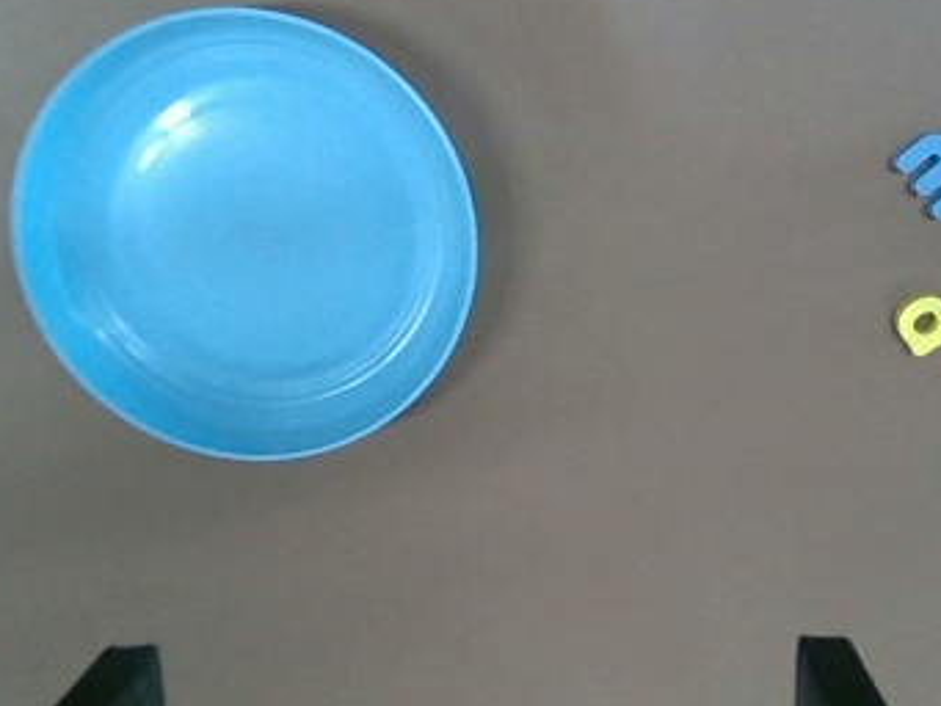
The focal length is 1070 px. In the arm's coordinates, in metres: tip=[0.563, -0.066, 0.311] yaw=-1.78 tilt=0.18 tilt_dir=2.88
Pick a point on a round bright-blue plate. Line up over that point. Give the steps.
Round bright-blue plate: at (244, 233)
Going straight down, the gripper lands at: (534, 208)
Error right in the picture ~ -0.128 m
Error up in the picture ~ -0.008 m
Picture right, in the arm's axes = (cos(yaw), sin(yaw)) = (cos(-1.78), sin(-1.78)) = (-0.208, -0.978)
Picture up, in the arm's axes = (-sin(yaw), cos(yaw)) = (0.978, -0.208)
Move = error right * picture right + error up * picture up = -0.128 * (-0.208, -0.978) + (-0.008) * (0.978, -0.208) = (0.019, 0.127) m
Goal = tip + move = (0.563, -0.066) + (0.019, 0.127) = (0.582, 0.061) m
Length of the move = sqrt(0.019**2 + 0.127**2) = 0.128 m
Already lined up (within 0.02 m)? 0.128 >= 0.02, so no
